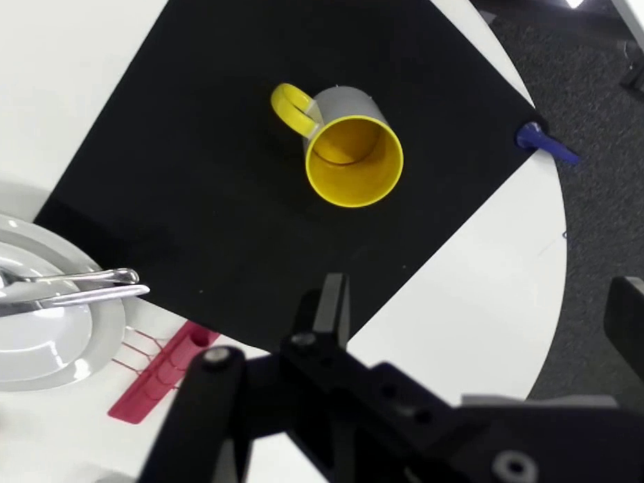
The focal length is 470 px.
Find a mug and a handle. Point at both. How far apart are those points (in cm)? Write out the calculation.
Mug: pixel (351, 141), depth ~ 48.1 cm
Handle: pixel (127, 291), depth ~ 48.6 cm
Difference in the image plane ~ 27.6 cm
Depth difference = 48.6 - 48.1 = 0.5 cm
Distance = sqrt(difference in the image plane**2 + depth difference**2) = sqrt(27.6**2 + 0.5**2) = 27.6 cm
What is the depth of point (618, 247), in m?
1.64
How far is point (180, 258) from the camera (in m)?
0.52
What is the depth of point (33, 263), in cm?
46.8
